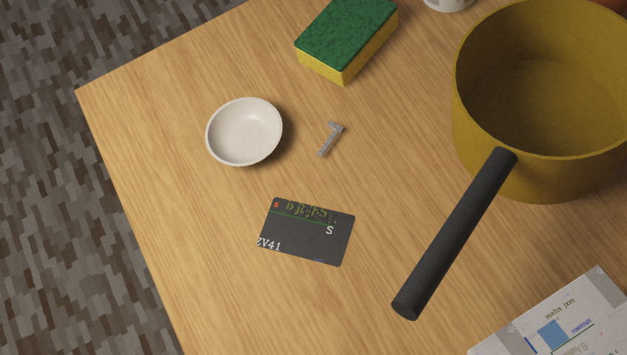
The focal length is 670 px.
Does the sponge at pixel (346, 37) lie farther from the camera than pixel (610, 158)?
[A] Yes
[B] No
A
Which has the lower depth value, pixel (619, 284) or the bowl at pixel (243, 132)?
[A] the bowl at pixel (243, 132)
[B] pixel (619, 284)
B
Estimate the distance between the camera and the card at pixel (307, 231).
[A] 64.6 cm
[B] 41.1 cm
A
